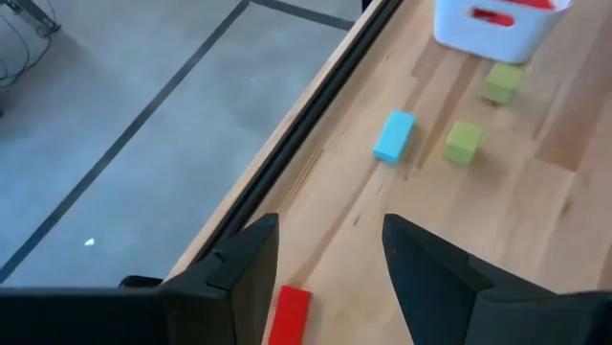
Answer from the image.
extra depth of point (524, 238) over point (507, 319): 23.5 centimetres.
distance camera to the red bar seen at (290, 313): 29.0 centimetres.
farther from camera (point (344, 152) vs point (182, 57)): Point (182, 57).
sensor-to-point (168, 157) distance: 154.5 centimetres.
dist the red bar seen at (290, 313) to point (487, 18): 38.1 centimetres.
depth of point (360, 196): 33.7 centimetres.
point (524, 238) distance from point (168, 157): 155.4 centimetres.
